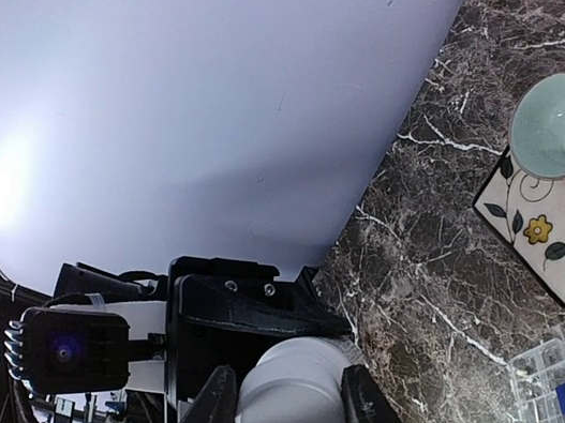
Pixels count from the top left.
* **the teal bowl located at (559, 126) observed depth:** 31.1 cm
* **pixel (414, 112) observed depth:** 62.6 cm
* **pixel (64, 193) observed depth:** 62.8 cm
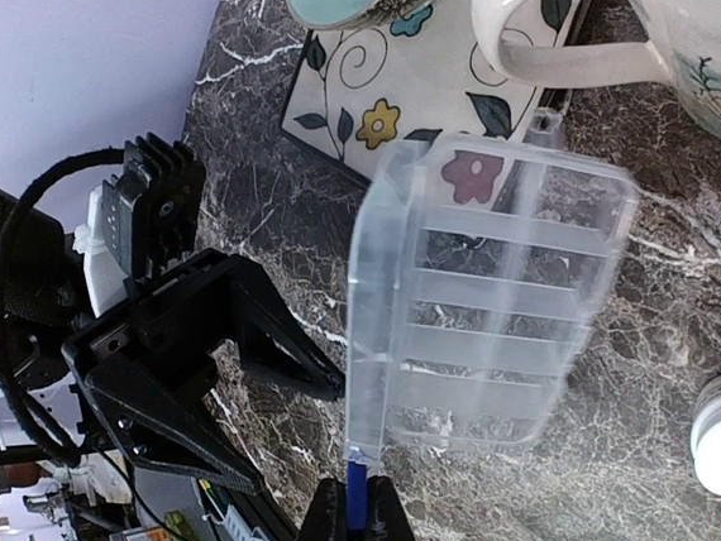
* **pixel (232, 391) observed depth:** 42.7 cm
* **pixel (261, 18) observed depth:** 39.7 cm
* **the floral mat located at (391, 110) observed depth:** 26.3 cm
